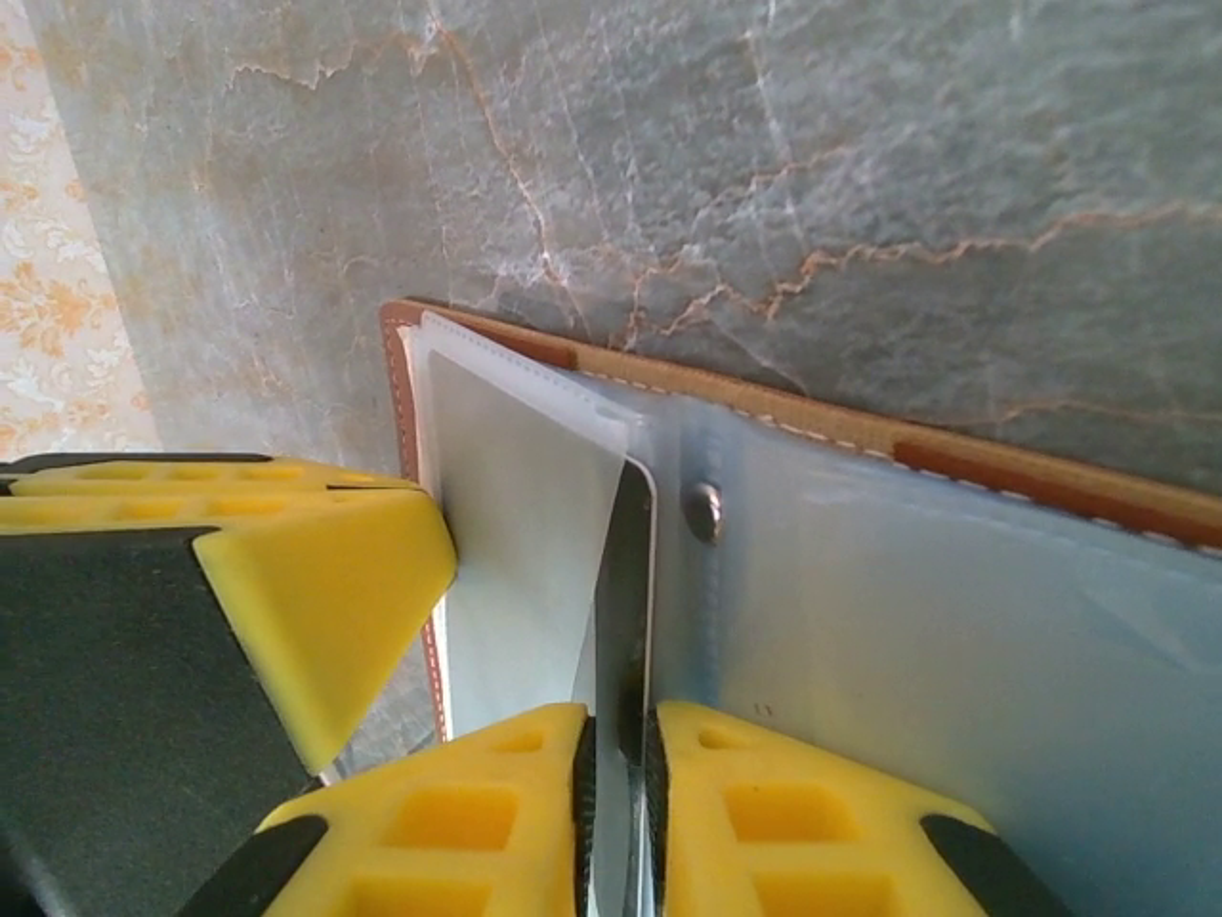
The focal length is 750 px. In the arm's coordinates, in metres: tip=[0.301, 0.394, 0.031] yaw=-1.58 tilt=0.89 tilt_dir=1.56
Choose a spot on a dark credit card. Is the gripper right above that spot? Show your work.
Dark credit card: pixel (621, 574)
Spot straight below the gripper: (627, 729)
Offset right in the picture ≈ -0.005 m
Offset up in the picture ≈ 0.019 m
Picture right, in the arm's axes = (cos(yaw), sin(yaw)) = (cos(-1.58), sin(-1.58)) = (-0.009, -1.000)
Picture up, in the arm's axes = (-sin(yaw), cos(yaw)) = (1.000, -0.009)
Move = offset right · picture right + offset up · picture up = -0.005 · (-0.009, -1.000) + 0.019 · (1.000, -0.009) = (0.019, 0.005) m
New position = tip + move = (0.301, 0.394) + (0.019, 0.005) = (0.320, 0.399) m
Length of the move = √(0.019² + 0.005²) = 0.01965 m
Lined up (within 0.02 m)? 0.01965 < 0.02, so yes
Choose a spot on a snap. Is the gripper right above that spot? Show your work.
Snap: pixel (705, 509)
Spot straight below the gripper: (627, 729)
Offset right in the picture ≈ 0.005 m
Offset up in the picture ≈ 0.031 m
Picture right, in the arm's axes = (cos(yaw), sin(yaw)) = (cos(-1.58), sin(-1.58)) = (-0.009, -1.000)
Picture up, in the arm's axes = (-sin(yaw), cos(yaw)) = (1.000, -0.009)
Move = offset right · picture right + offset up · picture up = 0.005 · (-0.009, -1.000) + 0.031 · (1.000, -0.009) = (0.031, -0.005) m
New position = tip + move = (0.301, 0.394) + (0.031, -0.005) = (0.332, 0.389) m
Length of the move = √(0.031² + (-0.005)²) = 0.031 m
Lined up (within 0.02 m)? 0.031 ≥ 0.02, so no
